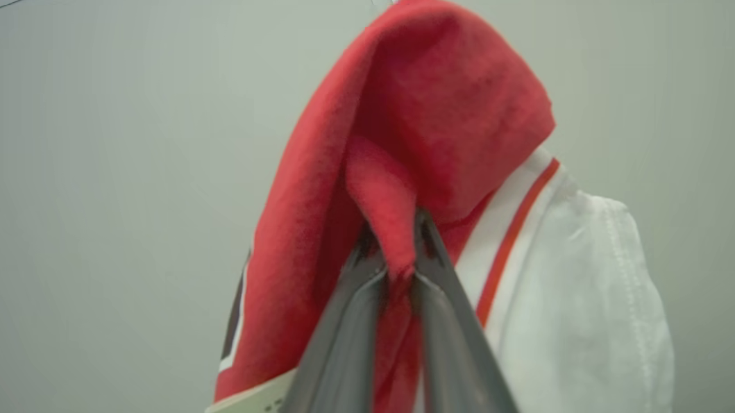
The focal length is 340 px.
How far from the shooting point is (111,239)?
1.624 ft

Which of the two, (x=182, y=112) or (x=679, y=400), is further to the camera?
(x=679, y=400)

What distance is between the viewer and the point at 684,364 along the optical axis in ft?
1.830

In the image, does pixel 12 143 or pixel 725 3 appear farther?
pixel 725 3

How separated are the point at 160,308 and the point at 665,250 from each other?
82.2 centimetres

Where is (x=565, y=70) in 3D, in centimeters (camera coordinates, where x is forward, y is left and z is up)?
(52.3, -32.2, 22.2)

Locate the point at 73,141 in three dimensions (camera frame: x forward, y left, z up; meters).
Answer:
(0.487, 0.420, 0.093)

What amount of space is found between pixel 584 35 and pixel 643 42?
0.111 m

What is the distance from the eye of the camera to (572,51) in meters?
0.522

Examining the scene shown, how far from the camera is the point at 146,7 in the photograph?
0.488m

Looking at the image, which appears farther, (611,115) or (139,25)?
(611,115)

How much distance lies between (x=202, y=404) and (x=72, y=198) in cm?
35.3

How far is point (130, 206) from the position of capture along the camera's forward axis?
19.51 inches

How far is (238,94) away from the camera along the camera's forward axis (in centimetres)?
50.1

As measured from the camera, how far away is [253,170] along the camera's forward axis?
50.6 cm

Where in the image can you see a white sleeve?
[581, 322]

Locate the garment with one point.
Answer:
[429,113]

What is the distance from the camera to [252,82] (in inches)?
19.77

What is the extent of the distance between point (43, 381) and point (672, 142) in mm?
1067
